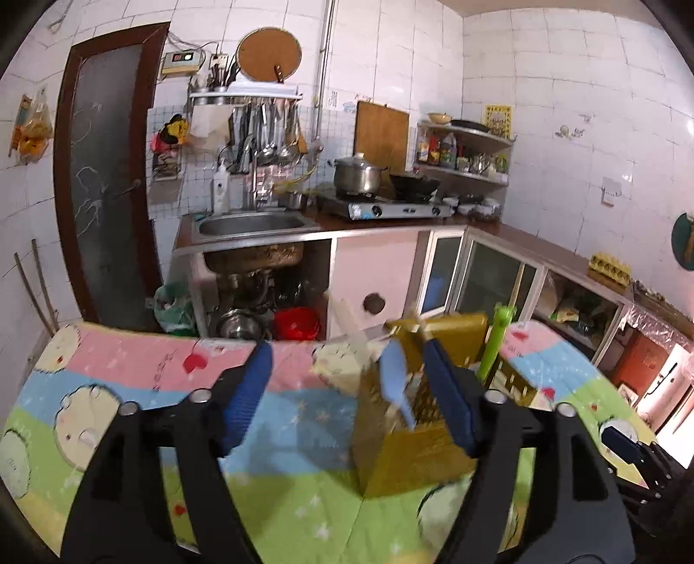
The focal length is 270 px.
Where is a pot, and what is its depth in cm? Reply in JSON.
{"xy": [355, 175], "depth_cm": 122.3}
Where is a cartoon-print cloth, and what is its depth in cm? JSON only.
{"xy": [290, 478], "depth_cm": 21.1}
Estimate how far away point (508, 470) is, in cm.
4.3
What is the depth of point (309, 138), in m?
1.38
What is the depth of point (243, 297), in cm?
139.3
